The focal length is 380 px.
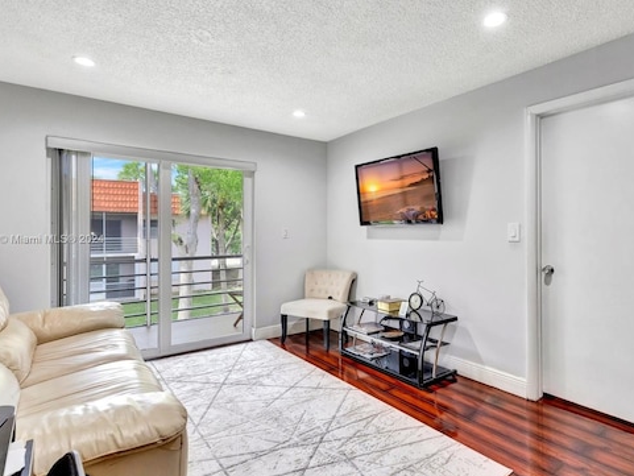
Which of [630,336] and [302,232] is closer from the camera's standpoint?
[630,336]

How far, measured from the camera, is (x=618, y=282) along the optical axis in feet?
7.10

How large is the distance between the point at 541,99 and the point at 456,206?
1.00 m

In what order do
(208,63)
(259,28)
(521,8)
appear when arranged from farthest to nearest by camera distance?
(208,63)
(259,28)
(521,8)

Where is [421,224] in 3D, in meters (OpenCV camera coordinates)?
(0.97, -0.12, 3.37)

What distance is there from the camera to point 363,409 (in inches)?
99.0

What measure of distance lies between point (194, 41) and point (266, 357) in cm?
269

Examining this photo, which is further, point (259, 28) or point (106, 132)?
point (106, 132)

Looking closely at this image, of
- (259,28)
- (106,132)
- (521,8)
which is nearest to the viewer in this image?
(521,8)

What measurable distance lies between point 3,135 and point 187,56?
172cm

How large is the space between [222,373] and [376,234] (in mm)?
1991

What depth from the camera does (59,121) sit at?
3.37 metres

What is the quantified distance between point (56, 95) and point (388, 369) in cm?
356

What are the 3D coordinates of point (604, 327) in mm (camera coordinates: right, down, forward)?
(1858, 579, 2238)

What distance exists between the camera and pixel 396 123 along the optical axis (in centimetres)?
372

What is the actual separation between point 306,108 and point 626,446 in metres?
3.38

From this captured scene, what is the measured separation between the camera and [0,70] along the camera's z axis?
9.70 ft

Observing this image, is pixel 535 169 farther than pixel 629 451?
Yes

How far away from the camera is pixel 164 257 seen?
3839 mm

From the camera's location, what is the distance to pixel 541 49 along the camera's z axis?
224cm

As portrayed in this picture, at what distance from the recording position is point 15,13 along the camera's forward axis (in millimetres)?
2172

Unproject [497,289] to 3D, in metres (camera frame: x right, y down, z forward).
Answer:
(1.39, 0.39, 2.75)

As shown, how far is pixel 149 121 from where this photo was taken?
12.3 ft
